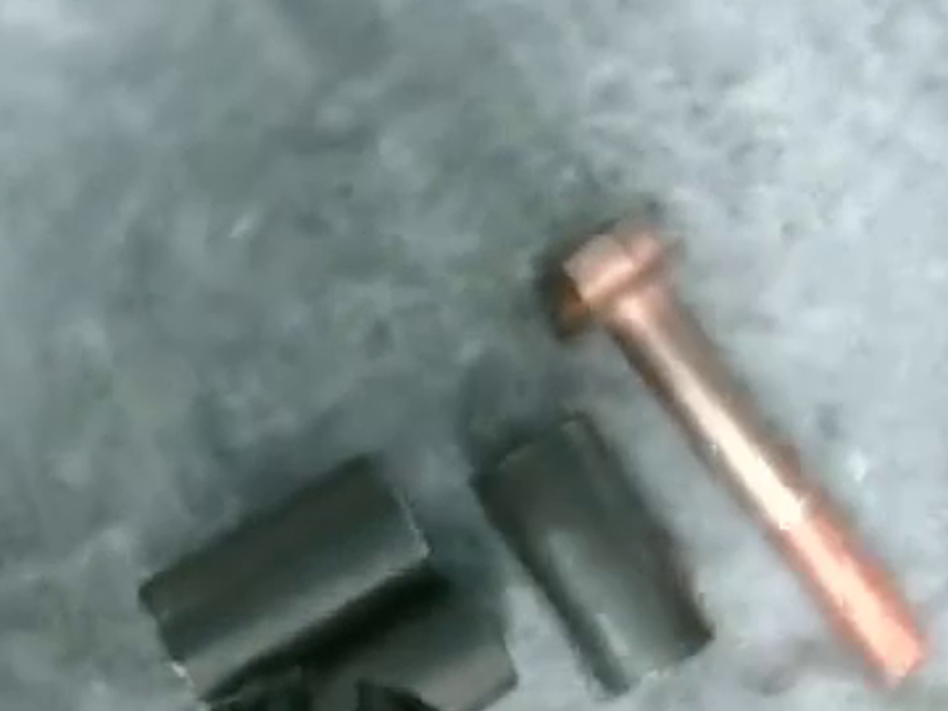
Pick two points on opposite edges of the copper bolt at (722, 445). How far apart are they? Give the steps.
Real span ~ 7.6 cm
Edge pixels: (587, 241), (874, 676)
Span in pixels = sqrt((874 - 587)**2 + (676 - 241)**2) = 521 px
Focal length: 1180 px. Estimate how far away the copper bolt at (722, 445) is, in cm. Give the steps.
Distance from the camera = focal length * real span / span in pixels = 1180 * 7.6 / 521 = 17.2 cm
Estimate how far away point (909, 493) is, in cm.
17.4
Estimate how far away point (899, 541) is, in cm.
17.4
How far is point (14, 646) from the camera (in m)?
0.155
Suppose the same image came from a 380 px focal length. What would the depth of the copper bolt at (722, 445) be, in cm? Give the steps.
Distance from the camera = focal length * real span / span in pixels = 380 * 7.6 / 521 = 5.5 cm
